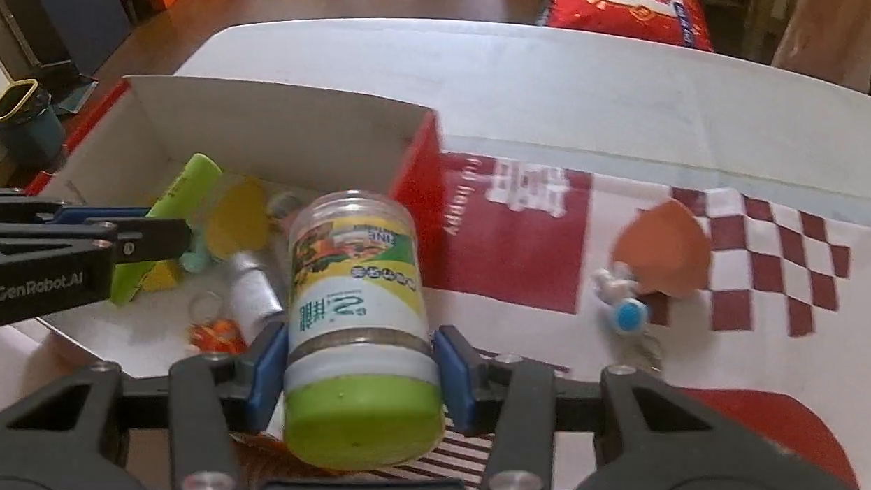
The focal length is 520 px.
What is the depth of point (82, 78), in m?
2.01
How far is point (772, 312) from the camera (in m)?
0.27
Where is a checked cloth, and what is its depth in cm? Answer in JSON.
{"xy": [758, 254], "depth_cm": 30.0}
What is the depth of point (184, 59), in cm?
202.4
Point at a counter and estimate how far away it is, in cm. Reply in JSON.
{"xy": [514, 65], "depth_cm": 48.6}
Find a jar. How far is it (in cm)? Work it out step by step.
Position in the image: (354, 317)
Edges: (288, 333), (428, 330)
Apparent span = √((428 − 288)² + (333 − 330)²) = 140 px
True span ≈ 3.5 cm
Depth = focal length × true span / apparent span = 520 × 3.5 / 140 = 13.0 cm
